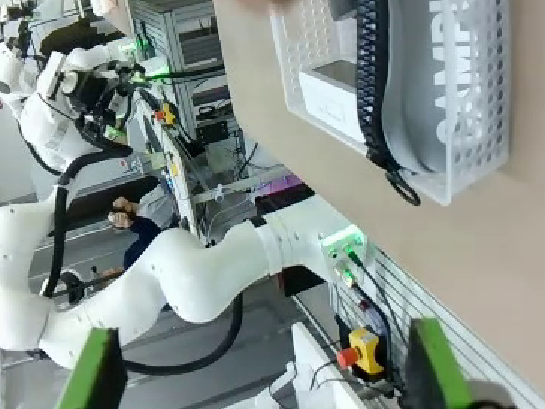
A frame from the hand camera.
* **point-to-point distance the spot at pixel (x=185, y=26)–the grey zip pouch at (x=411, y=63):** 247.6 centimetres
* **point-to-point distance the spot at pixel (x=502, y=266)–the spot at pixel (x=375, y=188):** 22.0 centimetres
* **point-to-point distance the spot at pixel (x=190, y=121)–the spot at pixel (x=350, y=276):** 143.8 centimetres
* **point-to-point distance the spot at pixel (x=445, y=275)–the spot at pixel (x=226, y=161):** 212.8 centimetres
